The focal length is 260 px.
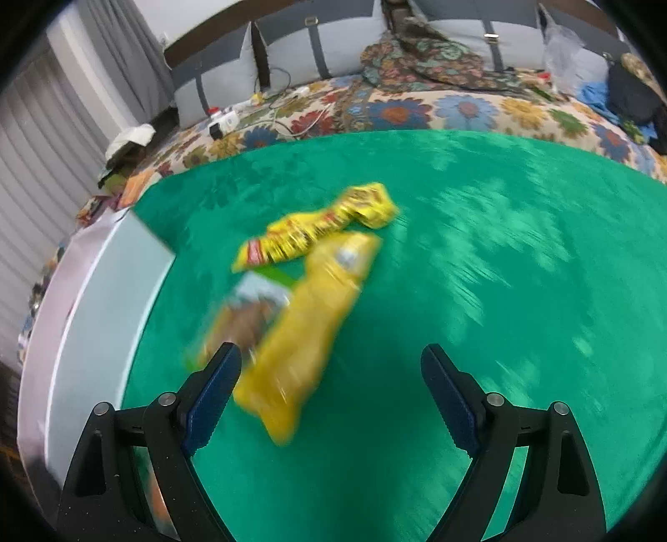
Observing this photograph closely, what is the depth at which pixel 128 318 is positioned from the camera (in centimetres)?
23.9

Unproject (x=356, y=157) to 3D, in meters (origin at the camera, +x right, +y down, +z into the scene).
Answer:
(0.033, -0.152, 0.305)

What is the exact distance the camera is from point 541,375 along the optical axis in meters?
0.12

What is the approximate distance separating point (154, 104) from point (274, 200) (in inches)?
64.83

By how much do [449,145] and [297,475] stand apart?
37.5 centimetres

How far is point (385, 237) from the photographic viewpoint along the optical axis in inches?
8.84

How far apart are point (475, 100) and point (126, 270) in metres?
0.80

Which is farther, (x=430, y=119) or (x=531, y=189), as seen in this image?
(x=430, y=119)

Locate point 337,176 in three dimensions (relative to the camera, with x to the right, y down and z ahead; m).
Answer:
(0.009, -0.120, 0.293)

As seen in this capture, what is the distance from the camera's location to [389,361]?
16.8 cm

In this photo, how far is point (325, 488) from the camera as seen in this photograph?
0.13 metres

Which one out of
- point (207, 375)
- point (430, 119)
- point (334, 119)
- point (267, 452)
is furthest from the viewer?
point (334, 119)

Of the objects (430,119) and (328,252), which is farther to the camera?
(430,119)

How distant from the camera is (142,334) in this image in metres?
0.25

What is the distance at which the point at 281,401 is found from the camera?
6.24 inches

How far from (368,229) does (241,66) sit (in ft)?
3.92

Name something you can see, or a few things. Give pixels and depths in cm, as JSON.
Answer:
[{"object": "yellow packet", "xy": [304, 334], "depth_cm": 17.7}]

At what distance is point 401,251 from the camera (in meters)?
0.21
